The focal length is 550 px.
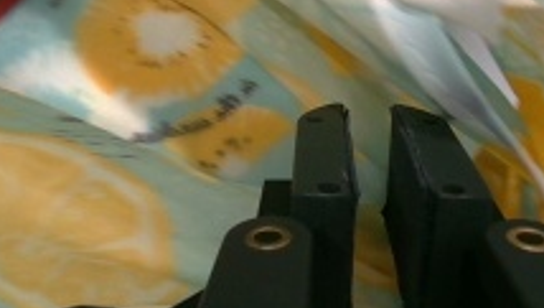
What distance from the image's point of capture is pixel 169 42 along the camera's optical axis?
0.501 ft

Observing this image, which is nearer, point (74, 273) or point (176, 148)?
point (74, 273)

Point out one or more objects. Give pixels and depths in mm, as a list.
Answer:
- cloth [39,210]: 116 mm

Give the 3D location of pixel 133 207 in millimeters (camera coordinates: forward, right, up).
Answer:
(117, -28, -11)

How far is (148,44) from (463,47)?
3.61 inches

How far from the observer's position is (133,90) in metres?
0.148

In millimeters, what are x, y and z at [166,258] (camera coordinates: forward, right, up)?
(112, -21, -21)

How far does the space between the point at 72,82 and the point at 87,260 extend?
0.057 metres

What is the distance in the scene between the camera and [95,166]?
122 millimetres

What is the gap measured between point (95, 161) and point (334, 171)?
6.3cm

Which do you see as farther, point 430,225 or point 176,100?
point 176,100

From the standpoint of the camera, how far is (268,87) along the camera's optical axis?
0.138m

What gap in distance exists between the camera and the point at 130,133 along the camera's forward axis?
0.455 feet

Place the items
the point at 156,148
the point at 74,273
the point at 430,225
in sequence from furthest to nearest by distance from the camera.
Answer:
the point at 156,148 > the point at 74,273 > the point at 430,225

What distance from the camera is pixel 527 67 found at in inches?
3.45

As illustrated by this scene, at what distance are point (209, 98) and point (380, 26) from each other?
65 millimetres

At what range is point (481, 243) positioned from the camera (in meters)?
0.070

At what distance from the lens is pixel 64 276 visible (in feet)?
0.373
